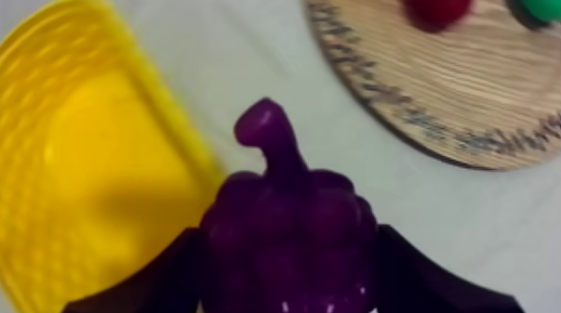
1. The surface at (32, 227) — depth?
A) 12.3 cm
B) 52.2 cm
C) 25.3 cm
C
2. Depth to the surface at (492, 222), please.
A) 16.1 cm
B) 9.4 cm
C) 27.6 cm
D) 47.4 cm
C
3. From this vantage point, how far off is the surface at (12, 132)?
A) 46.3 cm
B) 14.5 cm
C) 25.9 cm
C
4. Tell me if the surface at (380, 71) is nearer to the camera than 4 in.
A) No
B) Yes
A
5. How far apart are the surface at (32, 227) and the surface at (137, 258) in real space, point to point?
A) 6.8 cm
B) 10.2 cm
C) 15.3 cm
B
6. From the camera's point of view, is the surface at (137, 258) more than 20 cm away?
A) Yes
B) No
A
